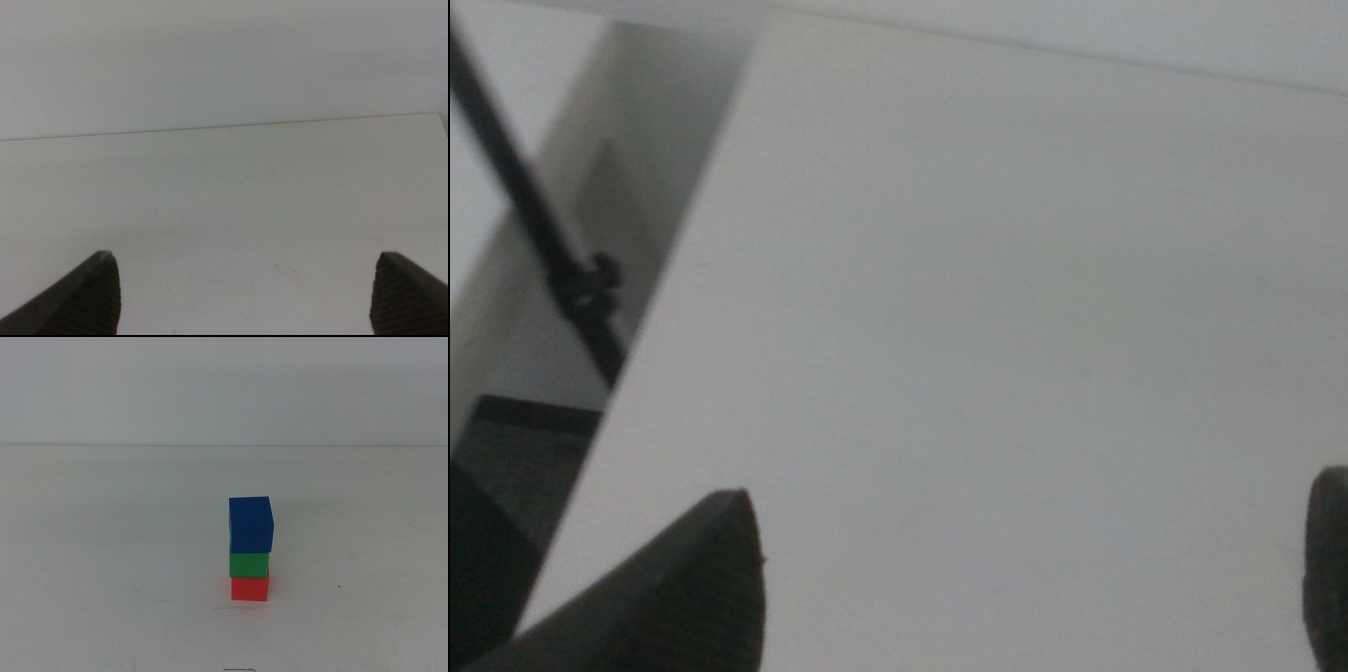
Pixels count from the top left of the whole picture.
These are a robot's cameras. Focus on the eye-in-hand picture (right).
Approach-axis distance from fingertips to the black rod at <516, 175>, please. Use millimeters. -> Roughly 348 millimeters ahead of the tips.
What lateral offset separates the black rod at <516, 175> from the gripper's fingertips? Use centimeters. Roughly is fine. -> Roughly 25 centimeters to the left for the black rod at <516, 175>.
